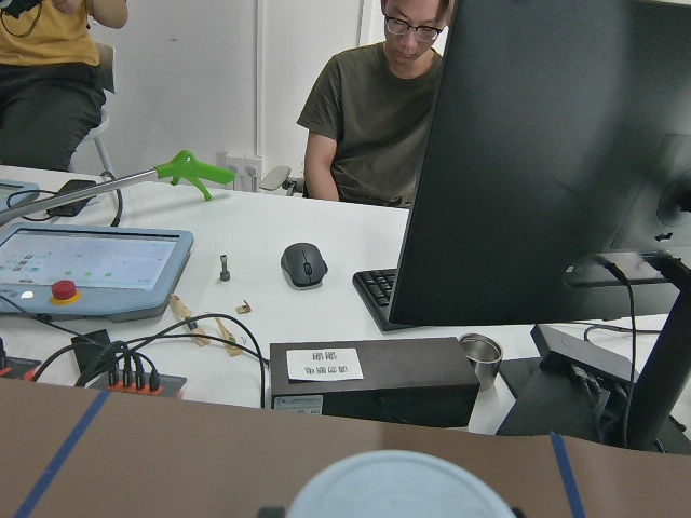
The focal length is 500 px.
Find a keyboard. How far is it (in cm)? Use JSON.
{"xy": [373, 285], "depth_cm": 78.7}
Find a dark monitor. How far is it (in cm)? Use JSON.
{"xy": [555, 177], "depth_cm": 43.5}
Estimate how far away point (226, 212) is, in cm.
99.4
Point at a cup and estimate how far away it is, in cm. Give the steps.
Location: (483, 351)
Endpoints: (475, 333), (494, 378)
Size in the image = √((494 − 475)² + (378 − 333)²) = 49 px
Physical size ≈ 6.0 cm
Distance = focal length × physical size / size in the image = 500 × 6.0 / 49 = 61.2 cm
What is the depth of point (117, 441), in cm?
39.9
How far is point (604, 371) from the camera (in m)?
0.608
